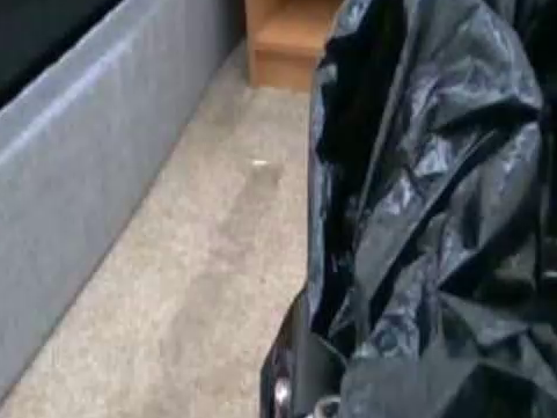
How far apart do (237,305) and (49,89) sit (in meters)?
0.265

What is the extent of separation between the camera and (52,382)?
596mm

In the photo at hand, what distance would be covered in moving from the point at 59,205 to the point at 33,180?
45 mm

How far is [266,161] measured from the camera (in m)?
0.869

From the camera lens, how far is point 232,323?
0.645 m

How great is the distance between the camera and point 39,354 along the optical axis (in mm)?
622

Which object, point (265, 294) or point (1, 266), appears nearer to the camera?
point (1, 266)

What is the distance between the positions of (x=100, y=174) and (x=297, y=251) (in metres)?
0.248

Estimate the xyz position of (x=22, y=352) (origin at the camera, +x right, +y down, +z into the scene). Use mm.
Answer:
(-263, 112, 598)

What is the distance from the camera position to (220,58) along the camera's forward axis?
1.038 metres

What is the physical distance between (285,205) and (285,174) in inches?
2.48

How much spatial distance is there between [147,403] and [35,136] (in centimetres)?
23.0

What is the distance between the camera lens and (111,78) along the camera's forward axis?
713 millimetres

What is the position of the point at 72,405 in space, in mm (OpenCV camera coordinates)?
(-207, 150, 576)

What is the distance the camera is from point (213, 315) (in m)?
0.654

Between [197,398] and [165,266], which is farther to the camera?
[165,266]

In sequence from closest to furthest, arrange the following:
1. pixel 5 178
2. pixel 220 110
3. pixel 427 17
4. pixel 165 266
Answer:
1. pixel 427 17
2. pixel 5 178
3. pixel 165 266
4. pixel 220 110

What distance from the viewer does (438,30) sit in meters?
0.131

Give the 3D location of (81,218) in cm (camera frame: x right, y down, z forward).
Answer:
(-22.5, 1.0, 67.3)

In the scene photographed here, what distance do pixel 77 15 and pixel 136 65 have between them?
0.091 m

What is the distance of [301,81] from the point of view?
1.011 metres

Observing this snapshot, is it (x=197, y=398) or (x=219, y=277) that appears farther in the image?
(x=219, y=277)

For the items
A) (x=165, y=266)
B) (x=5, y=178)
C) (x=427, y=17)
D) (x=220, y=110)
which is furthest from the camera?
(x=220, y=110)
